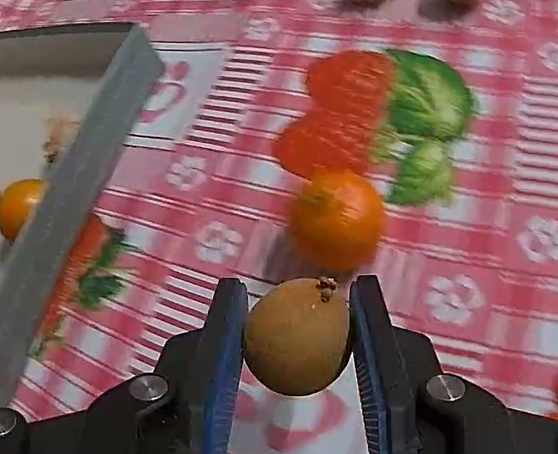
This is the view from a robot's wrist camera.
### The spot at pixel column 167, row 265 or the spot at pixel column 125, row 109: which one is nearer the camera?
(A) the spot at pixel column 167, row 265 (B) the spot at pixel column 125, row 109
(A)

### Compute the depth difference, the spot at pixel column 493, row 168 minus the spot at pixel column 199, row 343.
(A) 18.6cm (B) 9.2cm
(B)

### I need the actual distance from the spot at pixel column 554, row 44 to the spot at pixel column 199, row 343, not the on-screen one.
(A) 9.5cm (B) 20.6cm
(B)

### How far from the camera would you say the spot at pixel column 554, row 44 is?
(A) 70.2cm (B) 19.8cm (C) 37.2cm
(B)

